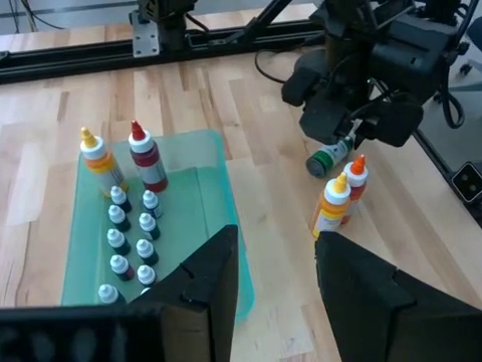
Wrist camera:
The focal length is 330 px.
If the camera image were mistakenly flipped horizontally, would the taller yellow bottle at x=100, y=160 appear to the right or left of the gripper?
right
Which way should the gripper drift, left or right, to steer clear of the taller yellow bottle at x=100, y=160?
right
